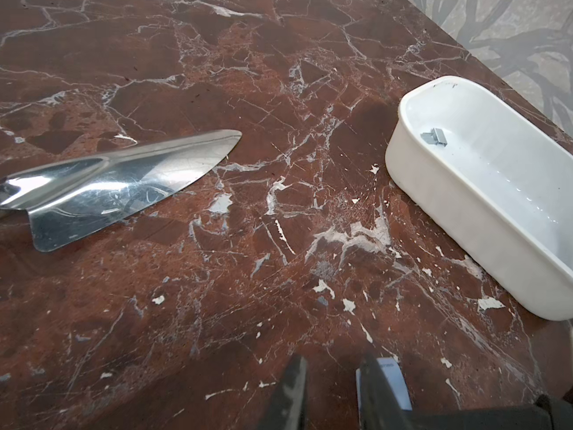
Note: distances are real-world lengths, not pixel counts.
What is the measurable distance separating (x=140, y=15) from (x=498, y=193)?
45.9cm

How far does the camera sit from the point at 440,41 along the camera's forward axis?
1.696 feet

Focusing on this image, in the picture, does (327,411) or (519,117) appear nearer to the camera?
(327,411)

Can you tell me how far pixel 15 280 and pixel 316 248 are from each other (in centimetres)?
18.4

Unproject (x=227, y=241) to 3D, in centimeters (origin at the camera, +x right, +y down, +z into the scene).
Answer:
(-4.2, 1.8, 23.3)

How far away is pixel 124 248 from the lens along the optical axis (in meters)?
0.22

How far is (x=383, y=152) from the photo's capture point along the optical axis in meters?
0.32

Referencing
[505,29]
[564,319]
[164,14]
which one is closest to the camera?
[564,319]

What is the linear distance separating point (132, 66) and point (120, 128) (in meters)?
0.08

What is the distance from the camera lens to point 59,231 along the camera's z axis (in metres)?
0.21

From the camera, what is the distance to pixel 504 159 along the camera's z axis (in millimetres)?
317

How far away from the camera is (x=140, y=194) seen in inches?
9.15

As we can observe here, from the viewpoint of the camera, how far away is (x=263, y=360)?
19.5 cm

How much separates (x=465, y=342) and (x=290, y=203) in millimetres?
176

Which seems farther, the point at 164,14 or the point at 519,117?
the point at 164,14

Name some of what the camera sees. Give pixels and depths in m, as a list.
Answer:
- staples (436, 136): 0.340 m

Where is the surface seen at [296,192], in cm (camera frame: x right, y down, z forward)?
(1.1, -1.9, 26.8)

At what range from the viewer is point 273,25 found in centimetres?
41.5
